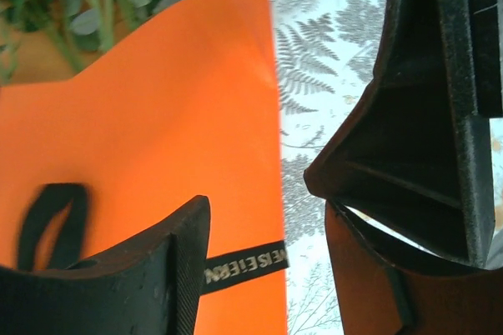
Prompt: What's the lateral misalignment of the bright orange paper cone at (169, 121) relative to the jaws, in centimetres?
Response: Around 8.0 centimetres left.

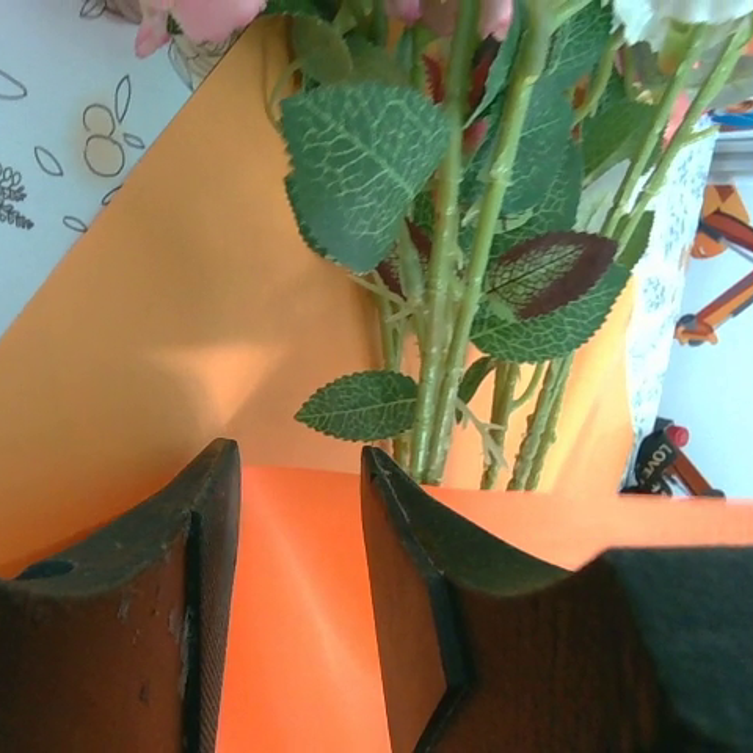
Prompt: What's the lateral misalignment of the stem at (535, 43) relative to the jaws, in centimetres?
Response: Around 4.3 centimetres right.

